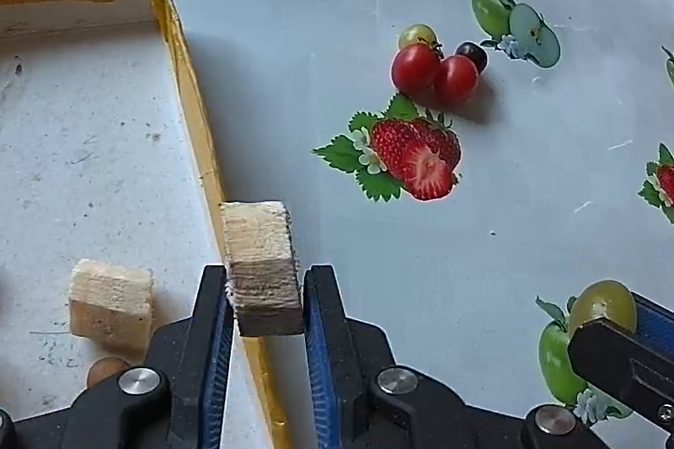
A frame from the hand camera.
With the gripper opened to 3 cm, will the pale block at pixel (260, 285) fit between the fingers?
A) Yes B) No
A
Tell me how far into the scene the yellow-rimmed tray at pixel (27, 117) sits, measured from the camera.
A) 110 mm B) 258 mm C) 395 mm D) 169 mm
B
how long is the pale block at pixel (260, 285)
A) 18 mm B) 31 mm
B
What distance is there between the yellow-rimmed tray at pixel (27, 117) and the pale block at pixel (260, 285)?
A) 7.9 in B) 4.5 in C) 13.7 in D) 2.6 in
A
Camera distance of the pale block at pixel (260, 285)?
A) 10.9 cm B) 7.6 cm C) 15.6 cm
A
